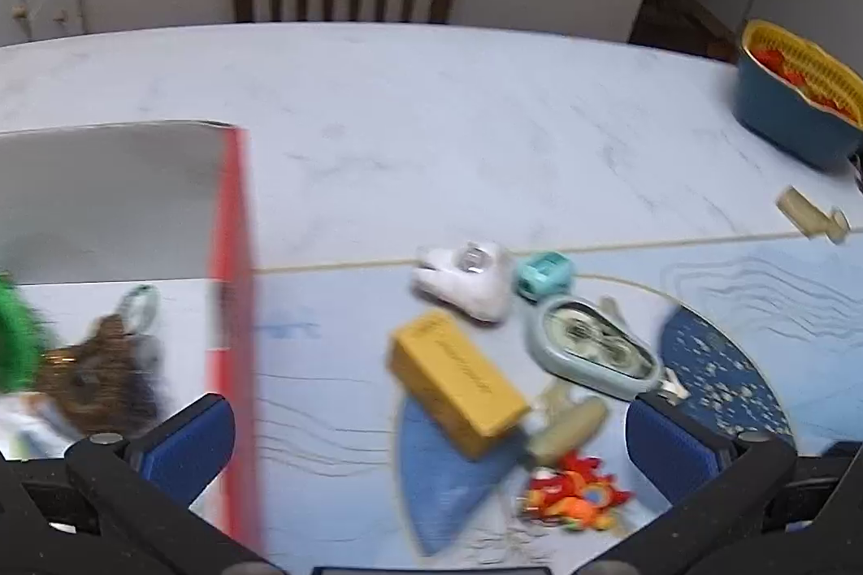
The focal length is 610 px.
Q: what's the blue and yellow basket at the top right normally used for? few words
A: holding or draining things
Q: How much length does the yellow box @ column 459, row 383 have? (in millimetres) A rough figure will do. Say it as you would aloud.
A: Seventy-four millimetres
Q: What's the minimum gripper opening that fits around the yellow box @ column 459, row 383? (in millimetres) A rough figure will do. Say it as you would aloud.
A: Forty millimetres
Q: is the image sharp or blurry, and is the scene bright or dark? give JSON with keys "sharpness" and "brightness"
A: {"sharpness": "blurry", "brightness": "bright"}
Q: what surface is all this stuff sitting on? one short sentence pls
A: A white marble-look tabletop, partly covered by a blue patterned mat or cloth.
